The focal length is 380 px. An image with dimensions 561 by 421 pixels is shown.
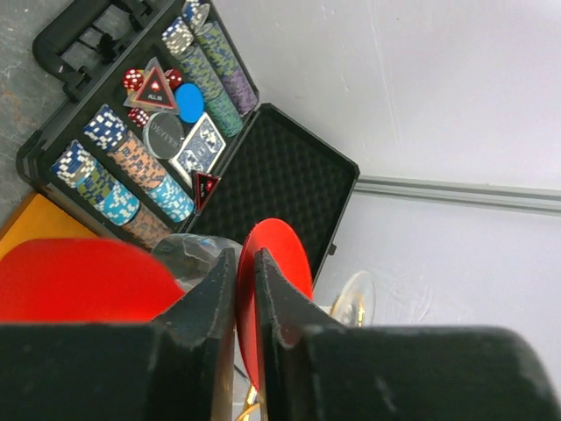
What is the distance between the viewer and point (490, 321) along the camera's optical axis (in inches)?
22.50

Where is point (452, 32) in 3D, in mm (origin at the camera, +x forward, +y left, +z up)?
(484, -211, 220)

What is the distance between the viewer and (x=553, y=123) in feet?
1.757

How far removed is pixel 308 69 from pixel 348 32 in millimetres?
94

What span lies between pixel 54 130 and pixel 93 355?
392mm

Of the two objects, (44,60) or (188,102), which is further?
(188,102)

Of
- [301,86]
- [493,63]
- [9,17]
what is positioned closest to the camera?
[9,17]

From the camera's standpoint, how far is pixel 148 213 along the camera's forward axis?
0.440 meters

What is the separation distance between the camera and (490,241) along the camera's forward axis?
64.0 cm

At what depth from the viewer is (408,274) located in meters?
0.657

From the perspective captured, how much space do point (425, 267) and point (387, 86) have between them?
30.0 cm

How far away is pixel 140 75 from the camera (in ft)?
1.358

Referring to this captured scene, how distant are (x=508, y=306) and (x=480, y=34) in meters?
0.375

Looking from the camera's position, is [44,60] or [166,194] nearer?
[44,60]

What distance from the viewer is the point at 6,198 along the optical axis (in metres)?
0.363

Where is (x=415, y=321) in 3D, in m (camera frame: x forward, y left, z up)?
(0.608, -0.208, -0.173)

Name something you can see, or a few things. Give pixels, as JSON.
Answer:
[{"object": "red wine glass", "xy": [81, 281]}]

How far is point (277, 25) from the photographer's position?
1.859ft
